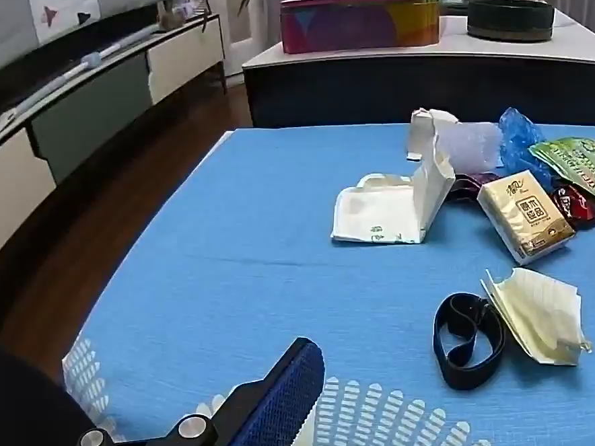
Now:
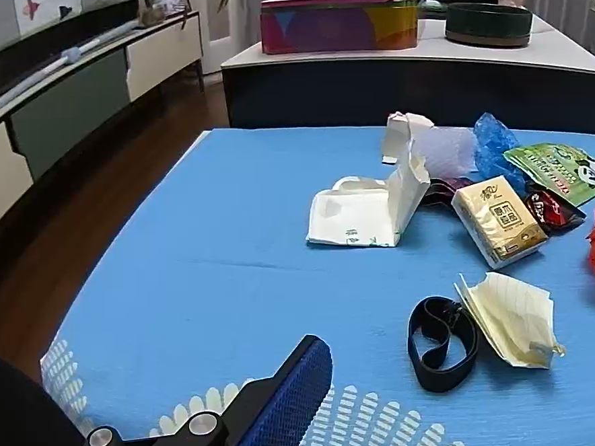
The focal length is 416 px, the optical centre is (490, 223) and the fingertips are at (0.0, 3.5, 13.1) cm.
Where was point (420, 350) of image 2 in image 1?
[446, 347]
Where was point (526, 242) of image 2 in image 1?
[552, 237]
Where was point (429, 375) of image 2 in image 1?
[455, 372]
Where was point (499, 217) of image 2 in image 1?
[525, 212]
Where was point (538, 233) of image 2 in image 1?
[565, 227]
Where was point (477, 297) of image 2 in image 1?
[504, 293]
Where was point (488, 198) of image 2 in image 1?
[514, 193]
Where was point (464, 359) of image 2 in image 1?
[490, 356]
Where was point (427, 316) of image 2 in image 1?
[452, 313]
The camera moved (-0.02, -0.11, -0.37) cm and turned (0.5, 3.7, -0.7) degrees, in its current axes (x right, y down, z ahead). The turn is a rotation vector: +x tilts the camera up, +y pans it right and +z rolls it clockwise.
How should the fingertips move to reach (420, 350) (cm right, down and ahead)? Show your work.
In image 1: (446, 347)
Lens distortion: small
With the camera's turn undone = (446, 347) rotated by (-0.5, -3.7, 0.7) degrees = (417, 351)
Disparity in x = 417 − 420 = -3 px, too small to triangulate
Depth by eye ≈ 26.5 cm
Right of the camera ≈ -4.7 cm
Down from the camera ≈ 8.5 cm
Offset = (right, down, depth) − fingertips = (-4.7, 8.5, 26.5) − (0.0, 3.5, 13.1) = (-4.7, 5.0, 13.4) cm
Would the fingertips close on that exact spot? no
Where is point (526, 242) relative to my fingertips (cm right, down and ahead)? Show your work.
In image 1: (552, 237)
Lens distortion: small
With the camera's turn undone = (552, 237) rotated by (-0.5, -3.7, 0.7) degrees = (525, 241)
Disparity in x = 525 − 526 = -1 px, too small to triangulate
Depth by eye ≈ 34.6 cm
Right of the camera = (x − centre x) × depth ÷ focal length = (526 − 490) × 34.6 ÷ 416 = 3.0 cm
Down from the camera = (y − centre y) × depth ÷ focal length = (242 − 223) × 34.6 ÷ 416 = 1.6 cm
Offset = (right, down, depth) − fingertips = (3.0, 1.6, 34.6) − (0.0, 3.5, 13.1) = (3.0, -1.9, 21.5) cm
Would the fingertips close on that exact spot? no
